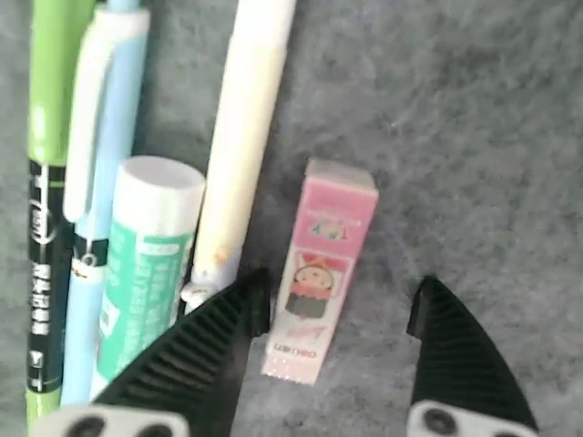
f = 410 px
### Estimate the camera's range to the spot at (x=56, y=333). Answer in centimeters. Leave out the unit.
11.8

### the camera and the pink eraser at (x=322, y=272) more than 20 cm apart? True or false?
False.

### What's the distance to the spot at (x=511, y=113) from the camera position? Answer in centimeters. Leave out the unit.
10.0

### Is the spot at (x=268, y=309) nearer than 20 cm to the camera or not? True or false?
True.

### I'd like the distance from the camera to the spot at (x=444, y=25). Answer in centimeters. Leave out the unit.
9.4

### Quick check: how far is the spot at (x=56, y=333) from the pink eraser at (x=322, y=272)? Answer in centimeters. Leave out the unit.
7.9

